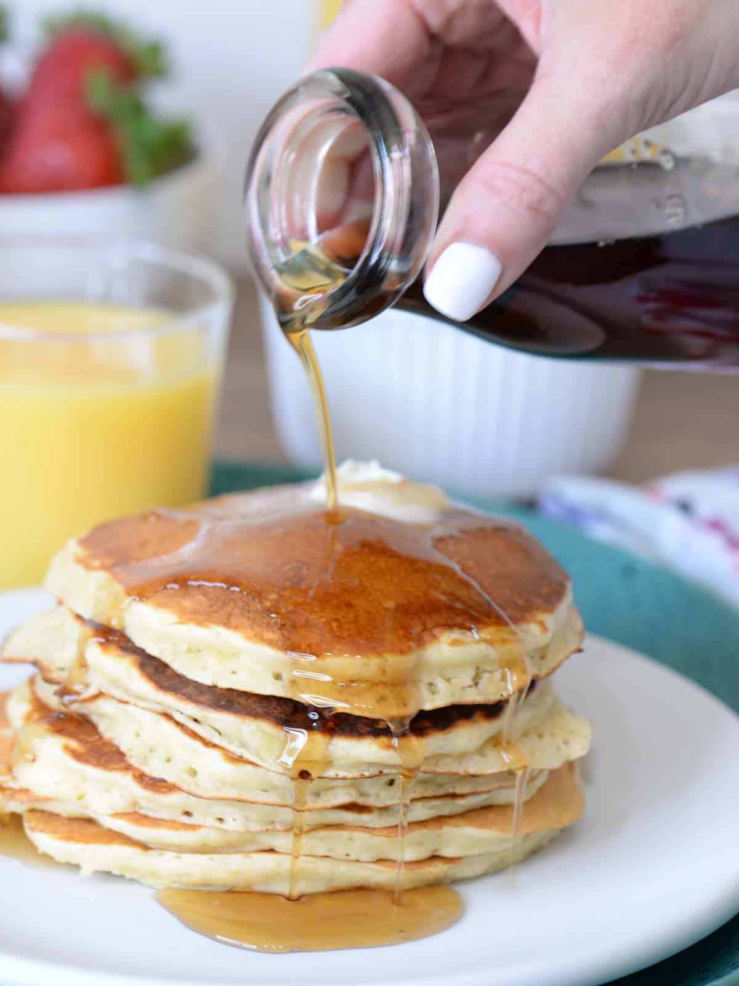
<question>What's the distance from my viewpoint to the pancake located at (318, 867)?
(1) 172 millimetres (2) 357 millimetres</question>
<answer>2</answer>
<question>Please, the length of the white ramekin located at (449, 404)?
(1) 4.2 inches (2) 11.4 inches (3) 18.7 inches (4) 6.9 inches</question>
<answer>1</answer>
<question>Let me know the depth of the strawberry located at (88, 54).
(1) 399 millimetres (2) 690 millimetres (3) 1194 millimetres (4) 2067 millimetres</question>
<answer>2</answer>
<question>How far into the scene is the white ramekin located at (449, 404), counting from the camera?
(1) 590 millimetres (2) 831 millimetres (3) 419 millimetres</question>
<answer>1</answer>
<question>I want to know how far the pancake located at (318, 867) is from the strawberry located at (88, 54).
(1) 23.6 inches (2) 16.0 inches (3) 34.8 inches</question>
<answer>2</answer>
